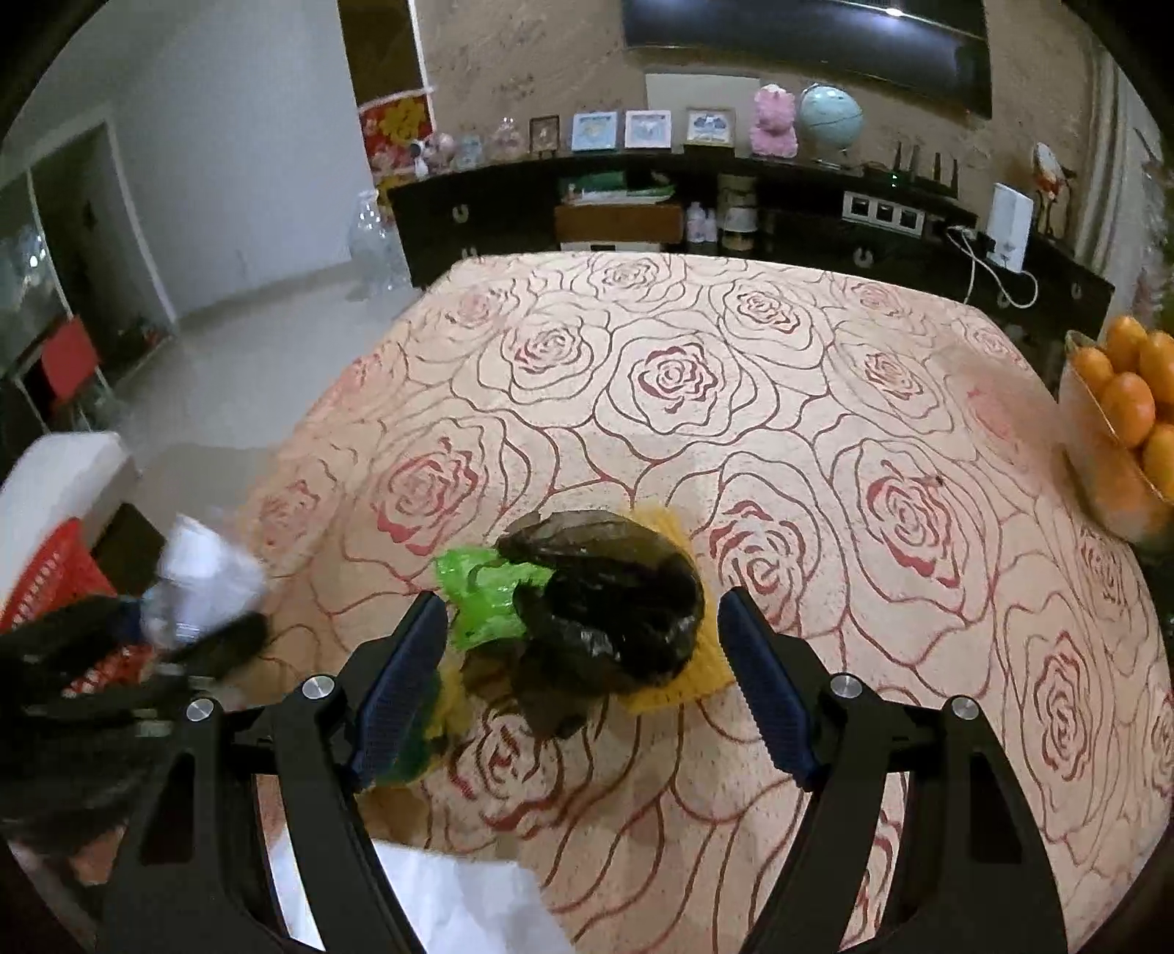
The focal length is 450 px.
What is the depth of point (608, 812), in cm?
12.3
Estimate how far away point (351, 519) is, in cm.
22.5
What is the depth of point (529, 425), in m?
0.262
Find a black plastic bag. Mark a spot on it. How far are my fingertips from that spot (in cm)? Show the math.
Where the fingertips would meet: at (586, 609), depth ≈ 12.9 cm
Black plastic bag: at (617, 614), depth ≈ 12.2 cm
Ahead = object depth − fingertip depth = 12.2 − 12.9 = -0.7 cm
Right of the fingertips ≈ 0.9 cm
Down from the fingertips ≈ 0.0 cm
Straight-line distance = √(ahead² + right² + down²) = √((-0.7)² + 0.9² + 0.0²) = 1.1 cm
